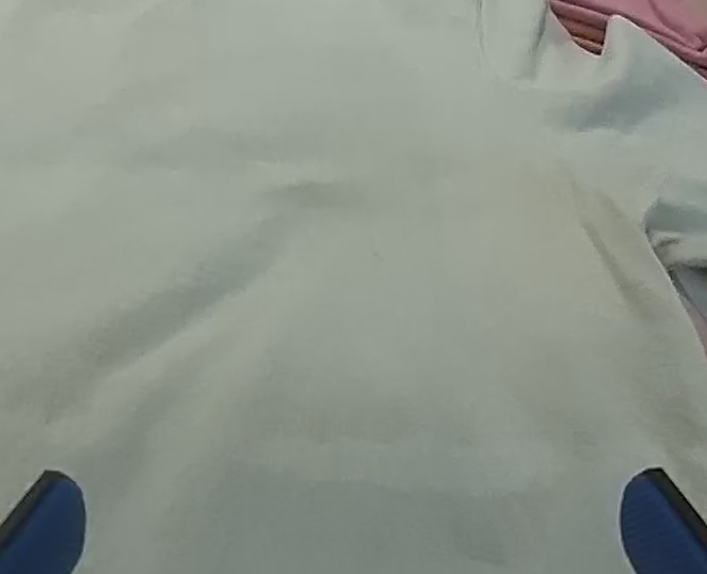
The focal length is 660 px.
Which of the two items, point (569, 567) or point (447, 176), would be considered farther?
point (447, 176)

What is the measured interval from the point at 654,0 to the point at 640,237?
0.872 ft

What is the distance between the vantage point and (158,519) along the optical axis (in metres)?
0.127

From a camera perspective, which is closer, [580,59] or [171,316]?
[171,316]

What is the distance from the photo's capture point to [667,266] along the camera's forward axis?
0.180m

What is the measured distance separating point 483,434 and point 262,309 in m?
0.063

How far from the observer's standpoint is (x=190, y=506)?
13.0cm

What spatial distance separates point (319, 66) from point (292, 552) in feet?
0.581

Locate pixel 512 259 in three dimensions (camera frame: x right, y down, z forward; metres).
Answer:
(0.045, -0.008, 0.181)

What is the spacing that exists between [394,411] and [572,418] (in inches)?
1.71

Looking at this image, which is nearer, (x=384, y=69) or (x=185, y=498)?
(x=185, y=498)

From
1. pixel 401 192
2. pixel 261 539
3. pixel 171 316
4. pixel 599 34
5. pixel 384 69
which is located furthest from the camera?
pixel 599 34

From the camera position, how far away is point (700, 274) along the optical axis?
0.609ft

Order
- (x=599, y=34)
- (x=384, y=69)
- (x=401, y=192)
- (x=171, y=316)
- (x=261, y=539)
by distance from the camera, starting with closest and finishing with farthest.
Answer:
1. (x=261, y=539)
2. (x=171, y=316)
3. (x=401, y=192)
4. (x=384, y=69)
5. (x=599, y=34)

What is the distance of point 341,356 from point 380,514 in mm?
41

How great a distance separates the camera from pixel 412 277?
176mm

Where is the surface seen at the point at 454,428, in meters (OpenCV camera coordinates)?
(0.024, 0.033, 0.148)

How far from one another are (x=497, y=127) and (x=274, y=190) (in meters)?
0.083

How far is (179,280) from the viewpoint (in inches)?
6.60

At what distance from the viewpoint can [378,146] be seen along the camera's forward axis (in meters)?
0.210

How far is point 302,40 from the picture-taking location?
0.819 feet

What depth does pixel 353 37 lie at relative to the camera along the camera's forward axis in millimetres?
254

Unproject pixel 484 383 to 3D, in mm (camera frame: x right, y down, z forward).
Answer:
(32, 23, 156)
